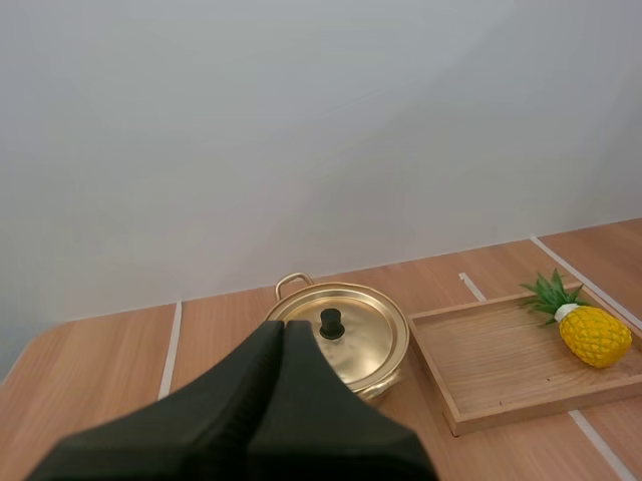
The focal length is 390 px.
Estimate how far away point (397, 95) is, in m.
0.509
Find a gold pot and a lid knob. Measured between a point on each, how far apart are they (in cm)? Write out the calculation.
Gold pot: pixel (359, 328), depth ≈ 43.7 cm
Lid knob: pixel (333, 330), depth ≈ 42.3 cm
Gap across the image ≈ 2.9 cm
Depth gap = 43.7 − 42.3 = 1.4 cm
Straight-line distance = √(gap across the image² + depth gap²) = √(2.9² + 1.4²) = 3.2 cm
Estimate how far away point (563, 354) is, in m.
0.462
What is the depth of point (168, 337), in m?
0.554
